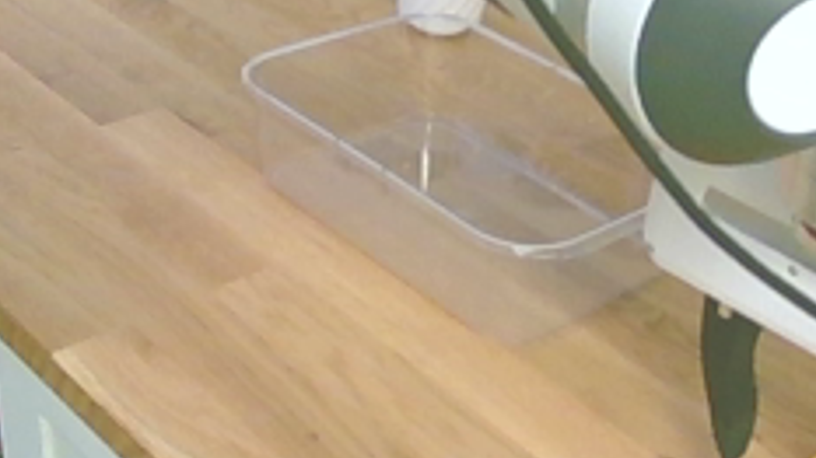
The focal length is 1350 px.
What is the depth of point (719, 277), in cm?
56.7
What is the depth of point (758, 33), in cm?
36.2
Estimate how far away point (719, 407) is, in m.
0.616
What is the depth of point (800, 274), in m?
0.532
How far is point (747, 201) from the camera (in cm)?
53.9
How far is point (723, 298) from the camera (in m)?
0.581
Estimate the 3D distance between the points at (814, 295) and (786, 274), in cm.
1.4
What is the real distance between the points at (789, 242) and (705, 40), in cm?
18.4
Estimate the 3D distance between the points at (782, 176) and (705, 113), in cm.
11.9
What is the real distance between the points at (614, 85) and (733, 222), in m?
0.170
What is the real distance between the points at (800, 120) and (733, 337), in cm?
21.2
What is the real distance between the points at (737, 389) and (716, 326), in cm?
3.1
